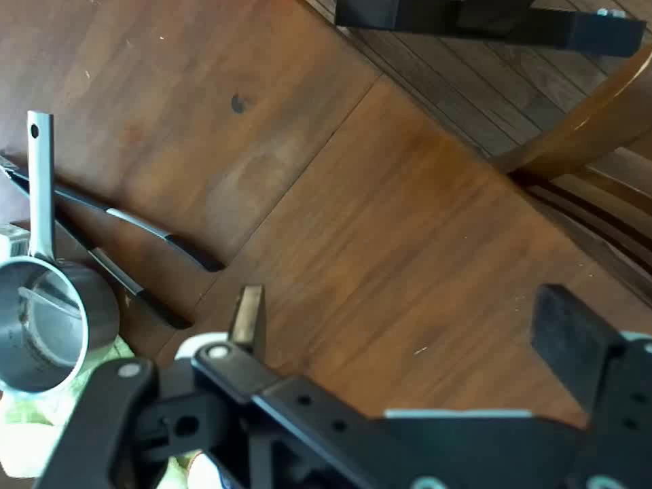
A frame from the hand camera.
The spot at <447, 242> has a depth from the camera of 50.0 cm.
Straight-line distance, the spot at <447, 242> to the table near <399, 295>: 7.3 cm.
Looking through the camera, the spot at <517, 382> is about 51.3 cm away.
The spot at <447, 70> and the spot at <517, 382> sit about 100.9 cm from each other.
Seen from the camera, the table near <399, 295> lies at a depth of 52.1 cm.
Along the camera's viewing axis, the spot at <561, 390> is 50.6 cm out.
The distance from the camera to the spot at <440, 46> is 130.9 cm.
